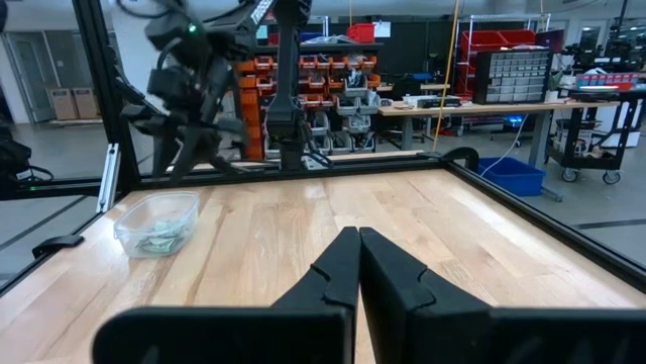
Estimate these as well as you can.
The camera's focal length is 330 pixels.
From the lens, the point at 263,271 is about 408 mm away.
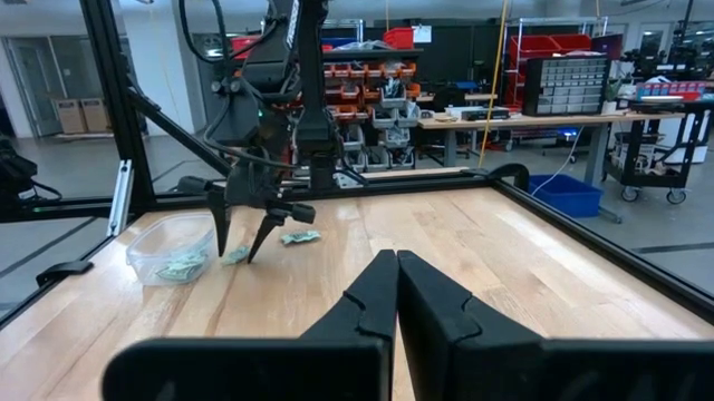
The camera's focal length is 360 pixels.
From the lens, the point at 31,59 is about 4396 mm away.
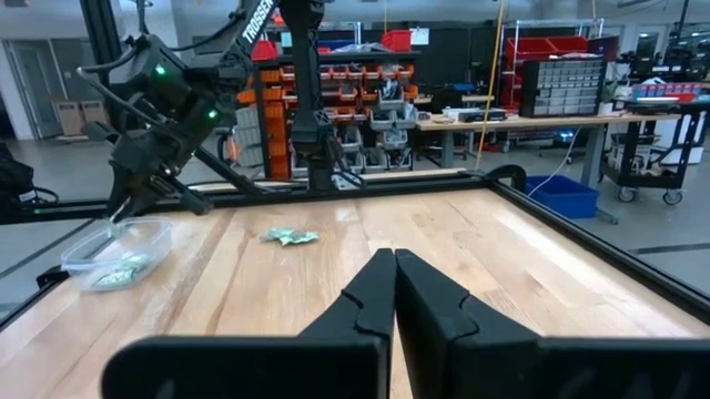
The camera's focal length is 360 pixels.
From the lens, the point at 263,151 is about 2429 mm away.
